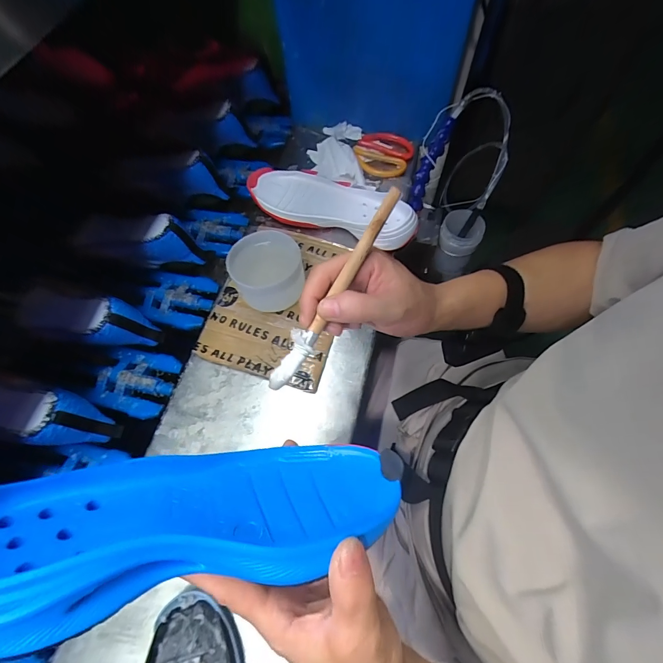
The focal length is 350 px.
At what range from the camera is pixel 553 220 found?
1.483 m

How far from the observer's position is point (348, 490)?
24.0 cm

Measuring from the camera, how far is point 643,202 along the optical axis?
1107mm

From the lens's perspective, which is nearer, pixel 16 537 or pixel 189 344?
pixel 16 537

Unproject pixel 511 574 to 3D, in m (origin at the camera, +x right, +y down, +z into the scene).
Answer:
(0.134, 0.181, 0.264)

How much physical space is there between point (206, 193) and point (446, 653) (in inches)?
29.20

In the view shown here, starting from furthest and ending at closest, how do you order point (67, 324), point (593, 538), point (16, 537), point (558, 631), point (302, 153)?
point (302, 153)
point (67, 324)
point (558, 631)
point (593, 538)
point (16, 537)

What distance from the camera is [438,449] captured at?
382mm

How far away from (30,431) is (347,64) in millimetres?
639

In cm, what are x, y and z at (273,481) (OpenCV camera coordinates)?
(-4.1, 10.6, 24.8)

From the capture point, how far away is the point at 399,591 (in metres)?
0.415

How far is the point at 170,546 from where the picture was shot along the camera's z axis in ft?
0.573

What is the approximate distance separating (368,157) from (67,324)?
0.556 meters

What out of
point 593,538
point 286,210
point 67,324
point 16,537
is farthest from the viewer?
point 286,210

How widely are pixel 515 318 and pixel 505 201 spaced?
3.568 feet

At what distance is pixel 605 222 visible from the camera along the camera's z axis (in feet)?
3.919

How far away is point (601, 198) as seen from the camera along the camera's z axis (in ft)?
4.617

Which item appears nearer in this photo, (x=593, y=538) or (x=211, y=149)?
(x=593, y=538)

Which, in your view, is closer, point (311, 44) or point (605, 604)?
point (605, 604)

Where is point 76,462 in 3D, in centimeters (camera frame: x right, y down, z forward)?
(-33.6, 17.3, 46.5)

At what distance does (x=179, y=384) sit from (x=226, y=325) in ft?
0.325

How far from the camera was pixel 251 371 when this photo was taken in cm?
46.2

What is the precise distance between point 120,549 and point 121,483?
0.059 metres
